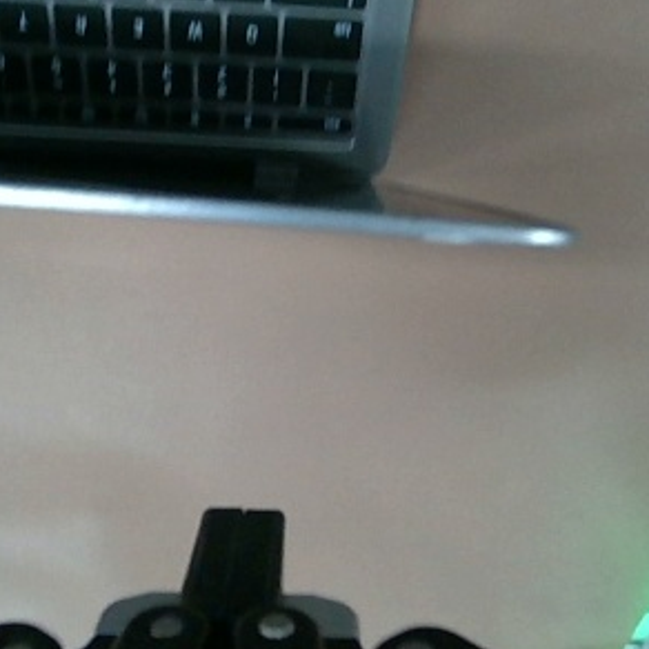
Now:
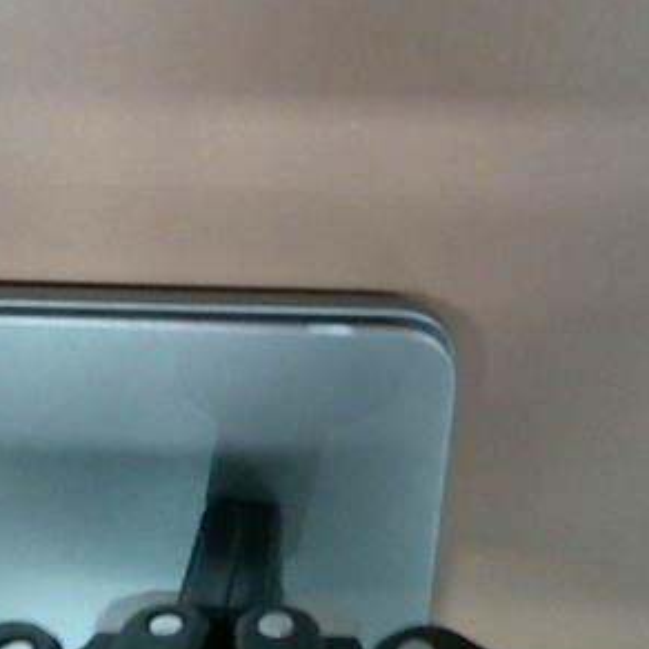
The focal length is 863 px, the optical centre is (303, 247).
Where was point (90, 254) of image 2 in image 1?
out of view
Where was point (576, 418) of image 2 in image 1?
out of view
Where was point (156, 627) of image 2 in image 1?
on the gripper
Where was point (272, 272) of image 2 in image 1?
out of view
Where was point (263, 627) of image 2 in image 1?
on the gripper
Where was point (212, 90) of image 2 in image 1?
out of view
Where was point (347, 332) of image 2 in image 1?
out of view
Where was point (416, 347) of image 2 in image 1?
out of view
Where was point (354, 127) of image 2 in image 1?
out of view
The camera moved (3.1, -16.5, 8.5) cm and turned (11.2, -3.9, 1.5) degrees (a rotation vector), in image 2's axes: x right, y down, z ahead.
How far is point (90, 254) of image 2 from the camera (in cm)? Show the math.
Match in image 1: out of view, so can't triangulate
Estimated depth: about 15.2 cm
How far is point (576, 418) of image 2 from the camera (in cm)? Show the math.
Match in image 1: out of view, so can't triangulate
Estimated depth: about 16.5 cm
